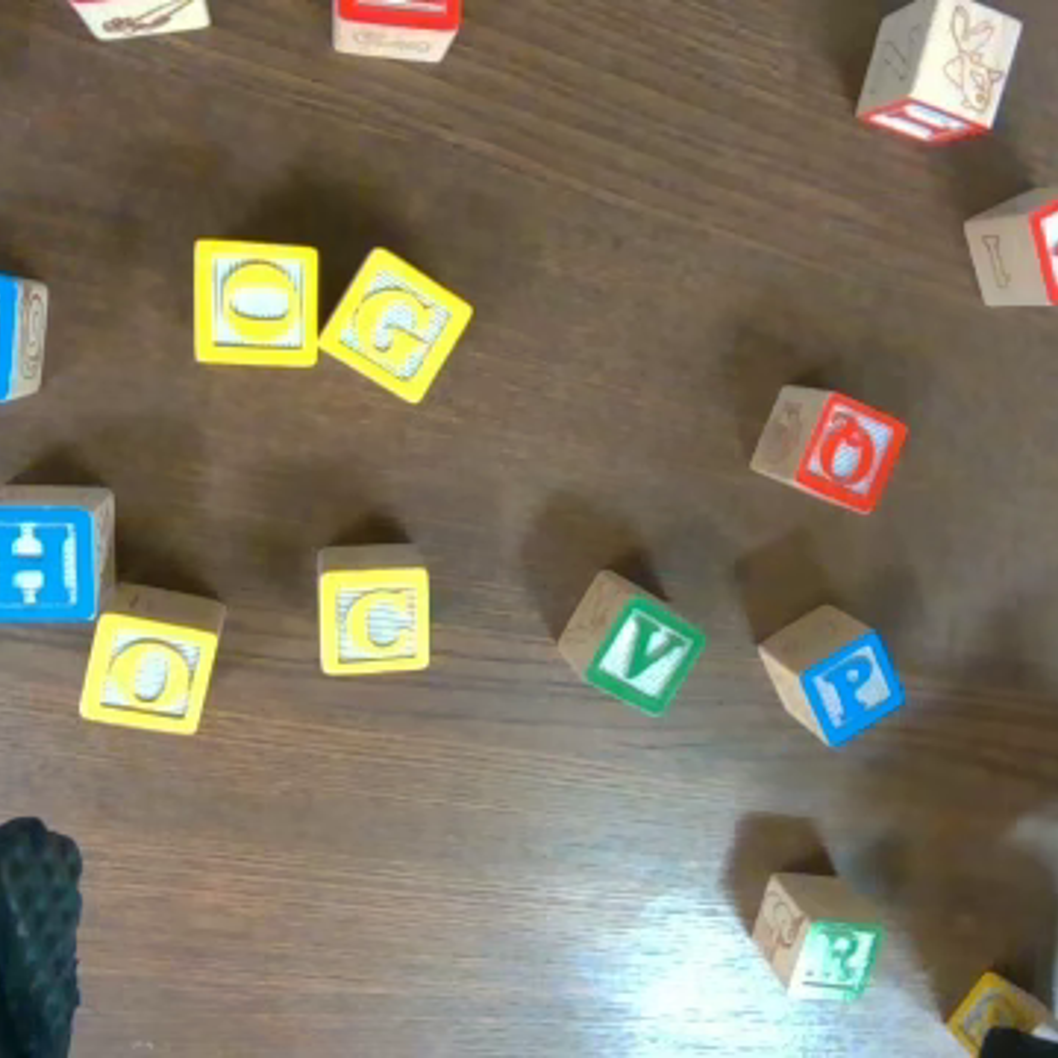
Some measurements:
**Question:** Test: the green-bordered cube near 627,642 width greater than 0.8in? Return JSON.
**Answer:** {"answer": true}

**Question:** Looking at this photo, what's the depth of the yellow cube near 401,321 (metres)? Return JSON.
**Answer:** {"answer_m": 0.252}

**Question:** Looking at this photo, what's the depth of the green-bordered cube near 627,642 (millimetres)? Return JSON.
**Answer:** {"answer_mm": 287}

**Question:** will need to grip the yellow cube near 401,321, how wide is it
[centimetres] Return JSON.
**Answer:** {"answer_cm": 3.1}

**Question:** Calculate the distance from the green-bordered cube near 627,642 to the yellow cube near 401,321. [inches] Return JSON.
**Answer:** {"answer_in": 4.5}

